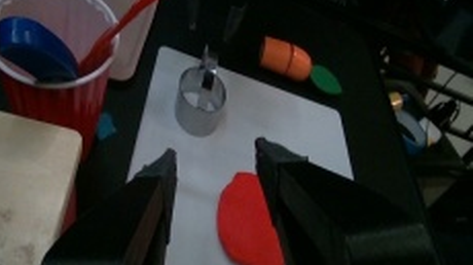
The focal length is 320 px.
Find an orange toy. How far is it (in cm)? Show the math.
Pixel: (286, 54)
Endpoints: (261, 49), (311, 69)
Size in the image = √((311 - 261)² + (69 - 49)²) = 54 px
True size ≈ 7.4 cm
Distance = focal length × true size / size in the image = 320 × 7.4 / 54 = 43.9 cm
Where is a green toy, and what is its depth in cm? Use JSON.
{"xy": [328, 81], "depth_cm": 47.9}
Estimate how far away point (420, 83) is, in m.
1.08
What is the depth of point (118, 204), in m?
0.10
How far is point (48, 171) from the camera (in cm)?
18.2
